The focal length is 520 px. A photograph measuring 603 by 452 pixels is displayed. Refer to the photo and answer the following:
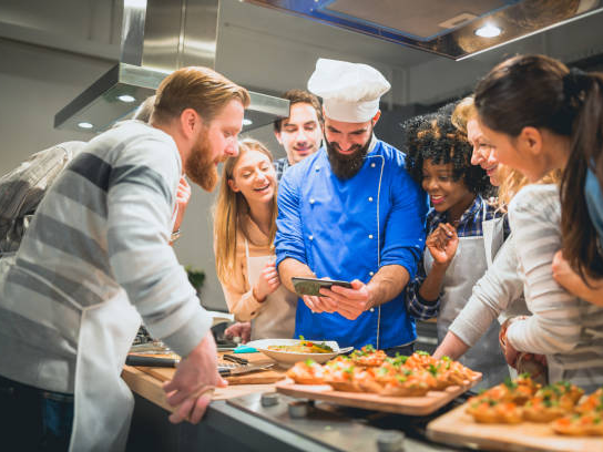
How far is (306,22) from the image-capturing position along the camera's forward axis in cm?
565

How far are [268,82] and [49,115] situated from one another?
8.21 feet

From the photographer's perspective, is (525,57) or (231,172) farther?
(231,172)

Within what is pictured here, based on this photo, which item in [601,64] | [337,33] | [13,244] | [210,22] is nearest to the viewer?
[13,244]

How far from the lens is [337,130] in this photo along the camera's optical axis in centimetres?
214

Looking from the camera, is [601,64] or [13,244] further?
[601,64]

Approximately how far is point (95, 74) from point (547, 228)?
4996 millimetres

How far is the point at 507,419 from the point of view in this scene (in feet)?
2.77

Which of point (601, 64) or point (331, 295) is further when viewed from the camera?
point (601, 64)

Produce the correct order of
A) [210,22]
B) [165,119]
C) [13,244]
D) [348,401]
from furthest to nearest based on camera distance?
[210,22]
[13,244]
[165,119]
[348,401]

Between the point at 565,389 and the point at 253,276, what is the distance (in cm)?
170

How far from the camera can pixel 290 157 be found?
119 inches

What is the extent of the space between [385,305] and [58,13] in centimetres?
451

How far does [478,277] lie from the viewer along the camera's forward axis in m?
2.01

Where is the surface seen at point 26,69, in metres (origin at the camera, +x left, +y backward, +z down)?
(2.51, -4.80, -1.43)

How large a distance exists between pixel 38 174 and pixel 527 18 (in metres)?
1.72

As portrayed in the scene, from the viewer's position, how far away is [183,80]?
148cm

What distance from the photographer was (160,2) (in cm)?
241

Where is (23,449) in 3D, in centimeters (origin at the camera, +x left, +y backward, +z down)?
(67, -127, 54)

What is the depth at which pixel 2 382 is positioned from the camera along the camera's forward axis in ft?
4.04

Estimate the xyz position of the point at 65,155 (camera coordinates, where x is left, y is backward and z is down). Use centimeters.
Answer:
(88, -195, -26)

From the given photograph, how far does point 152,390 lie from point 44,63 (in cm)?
453

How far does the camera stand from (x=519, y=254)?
3.85ft
